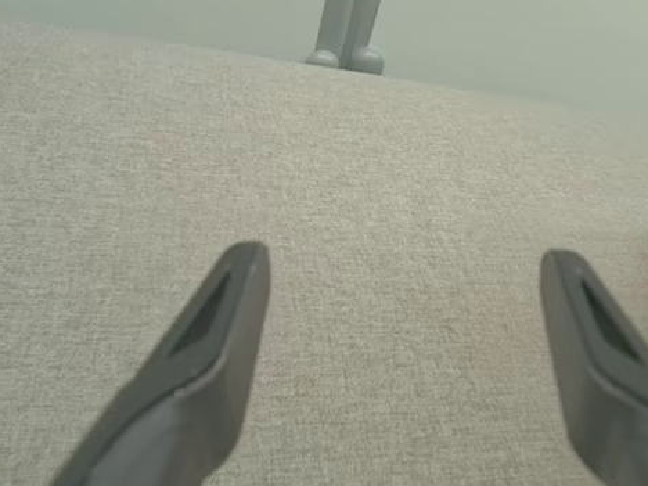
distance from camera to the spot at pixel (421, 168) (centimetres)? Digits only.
33.2

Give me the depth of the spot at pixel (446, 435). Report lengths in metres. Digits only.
0.211

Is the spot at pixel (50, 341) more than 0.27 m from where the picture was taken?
no

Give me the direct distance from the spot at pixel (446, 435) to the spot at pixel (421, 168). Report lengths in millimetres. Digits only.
156

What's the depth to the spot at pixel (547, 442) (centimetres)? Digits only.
21.7

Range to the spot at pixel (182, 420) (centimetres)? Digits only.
7.6

